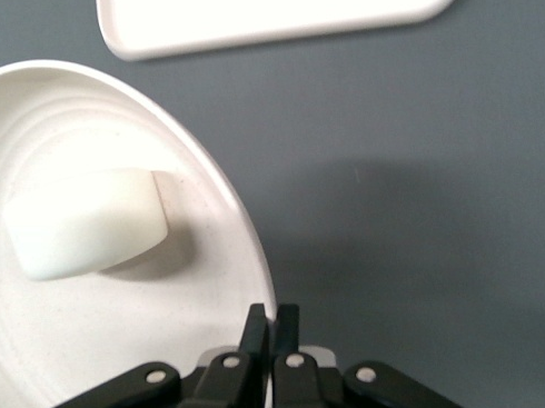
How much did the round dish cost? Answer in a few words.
Can't tell from the photo.
distance camera the spot at 86,221
It's 165 millimetres away.
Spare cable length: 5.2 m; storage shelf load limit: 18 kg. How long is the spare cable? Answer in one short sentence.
The spare cable is 5.2 m long.
If I'm looking through this camera, how far away is the point at 315,148?
329 millimetres.
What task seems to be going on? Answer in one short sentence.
The robot seems to be handling a round white dish with a pale, rounded object in it.
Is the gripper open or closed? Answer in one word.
Closed
